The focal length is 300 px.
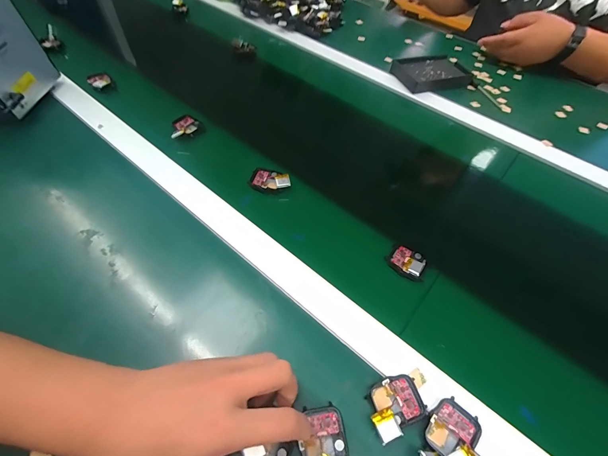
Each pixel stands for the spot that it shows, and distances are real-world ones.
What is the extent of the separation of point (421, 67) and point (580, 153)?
31.7 cm

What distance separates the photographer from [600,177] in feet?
1.565

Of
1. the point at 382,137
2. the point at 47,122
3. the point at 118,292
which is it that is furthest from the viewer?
the point at 382,137

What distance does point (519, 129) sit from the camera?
1.778 ft

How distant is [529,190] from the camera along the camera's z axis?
93.1cm

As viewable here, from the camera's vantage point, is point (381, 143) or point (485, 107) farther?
point (381, 143)

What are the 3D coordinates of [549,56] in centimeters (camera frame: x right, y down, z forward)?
(50.8, -35.5, 62.0)

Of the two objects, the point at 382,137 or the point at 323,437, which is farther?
the point at 382,137

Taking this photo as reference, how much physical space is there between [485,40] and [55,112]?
2.757 ft

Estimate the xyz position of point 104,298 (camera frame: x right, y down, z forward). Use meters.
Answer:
(-0.212, 0.075, 0.318)

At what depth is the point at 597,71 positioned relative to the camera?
0.606 m

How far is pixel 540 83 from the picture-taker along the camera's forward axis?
24.89 inches

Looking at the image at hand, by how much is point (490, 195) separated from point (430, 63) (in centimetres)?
58.5

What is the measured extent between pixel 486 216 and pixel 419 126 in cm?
38.1

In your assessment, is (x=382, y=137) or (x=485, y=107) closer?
(x=485, y=107)

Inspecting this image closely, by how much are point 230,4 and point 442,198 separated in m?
0.880

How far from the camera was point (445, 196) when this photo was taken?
107.6 centimetres

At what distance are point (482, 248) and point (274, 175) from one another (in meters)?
0.905

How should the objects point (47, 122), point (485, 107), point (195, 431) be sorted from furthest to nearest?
point (485, 107) > point (47, 122) > point (195, 431)

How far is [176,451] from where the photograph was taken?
0.194 m

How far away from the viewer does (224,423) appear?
0.196 metres

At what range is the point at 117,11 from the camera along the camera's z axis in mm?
1062

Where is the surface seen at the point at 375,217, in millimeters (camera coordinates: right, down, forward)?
(267, -38, 1120)
